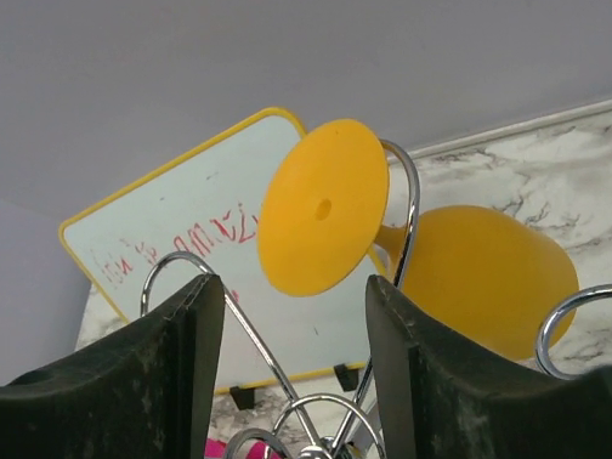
depth of the surface at 482,20
In meters, please.

Estimated at 0.388 m.

What depth does the camera see the surface at 242,126 at (meters)?

I'd estimate 0.408 m.

Could you estimate how far the surface at 23,260 is from the camera (meters)?

That's 0.888 m.

Please report the distance between the lens and the surface at 15,198. In meters, please.

Roughly 0.850 m from the viewpoint.

How far away does the surface at 232,273 sit from the point where this was shot (meters)?

I'd say 0.498 m.

